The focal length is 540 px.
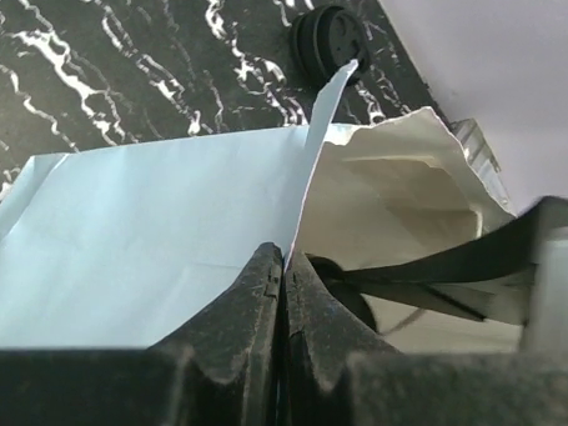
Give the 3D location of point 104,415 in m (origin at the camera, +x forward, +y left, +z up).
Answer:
(0.031, 0.010, -0.012)

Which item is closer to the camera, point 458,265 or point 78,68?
point 458,265

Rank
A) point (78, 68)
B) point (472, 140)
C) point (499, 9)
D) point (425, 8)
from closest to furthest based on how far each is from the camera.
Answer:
point (78, 68) → point (499, 9) → point (425, 8) → point (472, 140)

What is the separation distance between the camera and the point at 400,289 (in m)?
0.225

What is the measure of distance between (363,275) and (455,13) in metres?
0.535

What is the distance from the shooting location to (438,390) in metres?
0.032

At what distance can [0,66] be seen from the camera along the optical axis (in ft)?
1.209

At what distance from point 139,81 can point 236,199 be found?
0.977ft

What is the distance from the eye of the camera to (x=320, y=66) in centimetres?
53.5

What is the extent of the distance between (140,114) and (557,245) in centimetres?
37.8

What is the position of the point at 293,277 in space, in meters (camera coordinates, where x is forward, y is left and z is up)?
(0.115, -0.002, -0.014)

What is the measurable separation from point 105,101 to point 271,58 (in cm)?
18.4

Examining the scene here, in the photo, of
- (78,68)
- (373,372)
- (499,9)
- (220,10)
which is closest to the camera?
(373,372)

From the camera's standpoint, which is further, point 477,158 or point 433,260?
point 477,158

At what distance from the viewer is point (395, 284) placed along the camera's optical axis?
0.725ft

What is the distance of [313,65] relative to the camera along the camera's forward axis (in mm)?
537

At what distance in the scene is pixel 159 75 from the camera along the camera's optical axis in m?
0.447

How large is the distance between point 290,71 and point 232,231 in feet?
1.332

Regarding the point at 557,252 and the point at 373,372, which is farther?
the point at 557,252

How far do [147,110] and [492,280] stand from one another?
335 millimetres

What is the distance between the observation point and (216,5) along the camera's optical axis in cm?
49.6

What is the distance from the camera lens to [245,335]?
3.33 inches

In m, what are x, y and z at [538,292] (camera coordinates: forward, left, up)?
(0.106, -0.050, -0.016)
